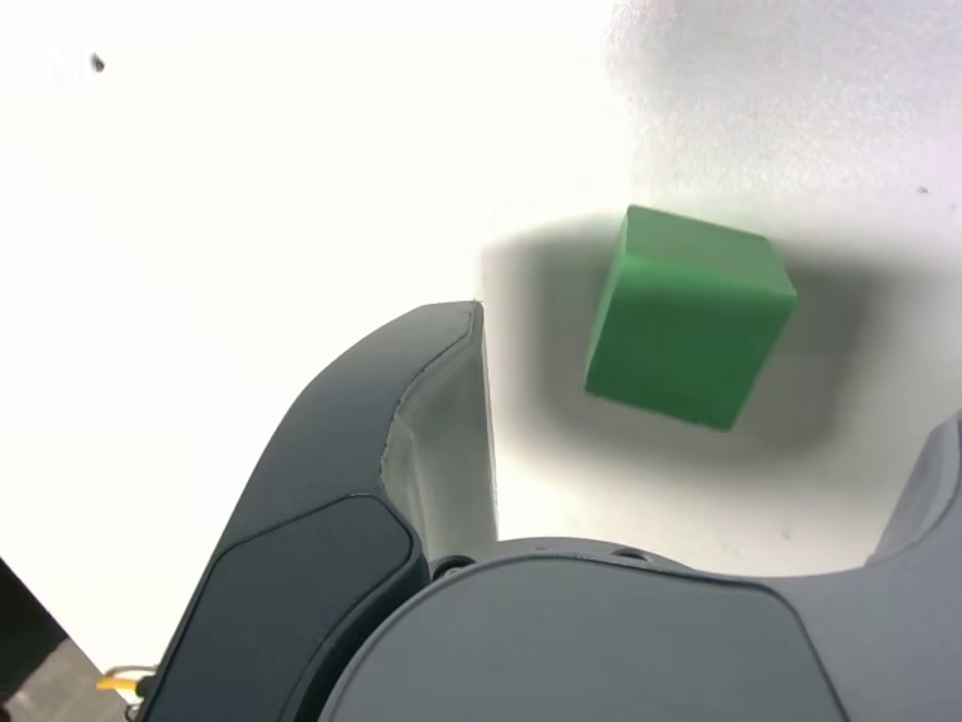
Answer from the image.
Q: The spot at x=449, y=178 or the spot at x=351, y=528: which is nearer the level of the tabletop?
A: the spot at x=449, y=178
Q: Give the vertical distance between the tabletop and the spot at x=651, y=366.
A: 1.6 inches
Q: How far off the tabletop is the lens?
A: 6.7 inches
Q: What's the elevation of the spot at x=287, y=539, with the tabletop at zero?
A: 5.1 inches
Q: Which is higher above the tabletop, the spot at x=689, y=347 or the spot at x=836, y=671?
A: the spot at x=836, y=671
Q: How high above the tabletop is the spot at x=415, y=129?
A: 0.0 inches
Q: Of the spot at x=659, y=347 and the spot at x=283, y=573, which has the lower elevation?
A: the spot at x=659, y=347
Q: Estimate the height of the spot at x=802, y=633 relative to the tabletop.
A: 5.2 inches
